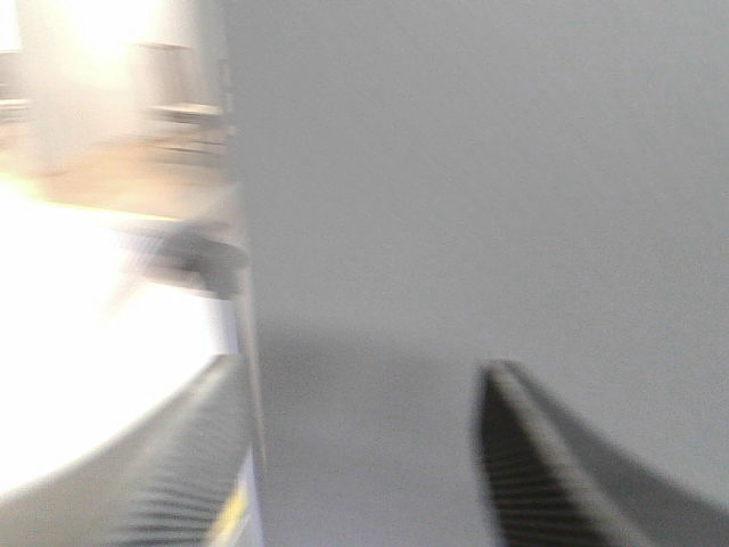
**In three-dimensional space, how far apart are pixel (344, 204) and pixel (343, 45)? (Unit: mm)**
63 millimetres

**Estimate, in the real 3D scene, the distance from pixel (375, 41) to pixel (513, 488). (Unit: mm)**
175 millimetres

**How far from the camera would you say pixel (689, 263) is? (Unit: mm)**
221 millimetres

**Give the depth of pixel (347, 353) relative to the camera. (Unit: mm)**
256 millimetres

**camera to pixel (343, 45) distance pls
(Unit: mm)**
223 millimetres

**More than 500 millimetres between the camera and pixel (294, 21)?**
nope

**What is the distance between the camera and pixel (513, 488)? (Unit: mm)**
86 millimetres

